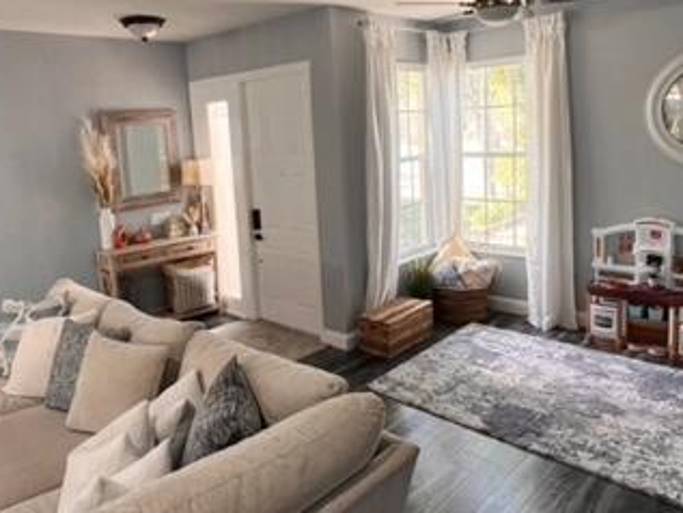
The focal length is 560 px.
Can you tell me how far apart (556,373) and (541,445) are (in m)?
0.88

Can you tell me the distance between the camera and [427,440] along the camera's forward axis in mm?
3173

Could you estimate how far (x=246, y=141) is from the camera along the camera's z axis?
4.72 meters

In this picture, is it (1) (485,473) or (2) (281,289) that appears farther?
(2) (281,289)

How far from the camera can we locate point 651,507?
2.63 meters

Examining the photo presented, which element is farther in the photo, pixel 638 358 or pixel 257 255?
pixel 257 255

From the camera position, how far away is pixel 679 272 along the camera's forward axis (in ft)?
13.5

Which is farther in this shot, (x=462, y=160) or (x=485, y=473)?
(x=462, y=160)

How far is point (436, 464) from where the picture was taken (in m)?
2.97

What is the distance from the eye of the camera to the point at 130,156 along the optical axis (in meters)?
4.72

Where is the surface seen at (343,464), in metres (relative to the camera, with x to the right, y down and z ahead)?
(0.00, 0.59, 1.69)

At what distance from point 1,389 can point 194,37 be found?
336 cm

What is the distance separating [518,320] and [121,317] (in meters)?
3.36

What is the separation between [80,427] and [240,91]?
312cm

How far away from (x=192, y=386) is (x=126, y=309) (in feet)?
3.27

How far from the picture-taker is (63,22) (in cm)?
385

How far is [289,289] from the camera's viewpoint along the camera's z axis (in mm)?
4761

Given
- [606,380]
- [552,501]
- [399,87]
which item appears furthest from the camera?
[399,87]

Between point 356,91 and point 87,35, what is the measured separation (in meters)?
2.29

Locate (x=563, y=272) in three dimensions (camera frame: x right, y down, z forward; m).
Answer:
(1.77, 0.10, 4.59)

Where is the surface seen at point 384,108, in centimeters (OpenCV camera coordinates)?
(33, -117, 427)

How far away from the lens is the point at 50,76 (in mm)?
4192

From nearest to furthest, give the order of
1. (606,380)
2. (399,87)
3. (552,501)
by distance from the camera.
1. (552,501)
2. (606,380)
3. (399,87)
